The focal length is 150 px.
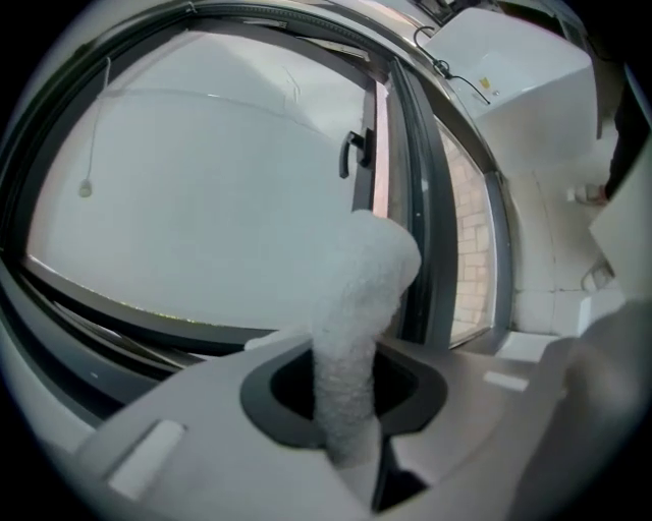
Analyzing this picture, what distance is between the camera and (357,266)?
3.30 inches

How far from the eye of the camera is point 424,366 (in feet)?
0.18

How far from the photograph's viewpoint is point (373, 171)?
0.25 metres

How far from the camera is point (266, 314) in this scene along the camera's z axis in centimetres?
18.6

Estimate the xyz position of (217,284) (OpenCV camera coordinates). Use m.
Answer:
(-0.136, 0.032, 0.159)

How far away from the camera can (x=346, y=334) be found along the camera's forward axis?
0.08 meters

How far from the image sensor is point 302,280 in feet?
0.70

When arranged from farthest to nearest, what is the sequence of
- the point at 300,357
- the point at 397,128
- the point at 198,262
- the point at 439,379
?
the point at 397,128
the point at 198,262
the point at 300,357
the point at 439,379

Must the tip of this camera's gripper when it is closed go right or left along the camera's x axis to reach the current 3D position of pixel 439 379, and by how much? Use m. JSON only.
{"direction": "right", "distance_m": 0.036}

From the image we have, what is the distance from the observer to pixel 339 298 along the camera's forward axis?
7.9 cm

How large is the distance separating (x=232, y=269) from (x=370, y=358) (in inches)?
6.88

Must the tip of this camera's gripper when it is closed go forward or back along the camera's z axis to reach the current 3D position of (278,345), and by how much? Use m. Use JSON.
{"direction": "back", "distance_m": 0.031}

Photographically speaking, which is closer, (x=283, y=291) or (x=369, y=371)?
(x=369, y=371)

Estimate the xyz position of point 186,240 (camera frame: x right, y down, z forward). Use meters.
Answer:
(-0.170, -0.020, 0.143)

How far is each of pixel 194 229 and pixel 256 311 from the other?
12.8 centimetres

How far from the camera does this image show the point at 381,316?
82 millimetres

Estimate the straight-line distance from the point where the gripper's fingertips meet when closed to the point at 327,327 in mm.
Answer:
38

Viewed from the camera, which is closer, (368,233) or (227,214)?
(368,233)

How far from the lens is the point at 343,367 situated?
72mm

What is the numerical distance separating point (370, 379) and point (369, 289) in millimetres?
54

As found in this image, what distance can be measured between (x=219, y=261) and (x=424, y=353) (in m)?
0.21

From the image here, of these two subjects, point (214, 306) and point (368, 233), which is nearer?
point (368, 233)

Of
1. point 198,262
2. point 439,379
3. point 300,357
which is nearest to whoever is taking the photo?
point 439,379

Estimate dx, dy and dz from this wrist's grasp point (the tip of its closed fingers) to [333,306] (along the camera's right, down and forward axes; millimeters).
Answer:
(-7, -27, -31)

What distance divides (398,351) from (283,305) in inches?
6.42

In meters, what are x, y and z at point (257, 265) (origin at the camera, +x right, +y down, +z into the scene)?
(-0.093, 0.010, 0.184)

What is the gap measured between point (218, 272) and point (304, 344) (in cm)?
14.8
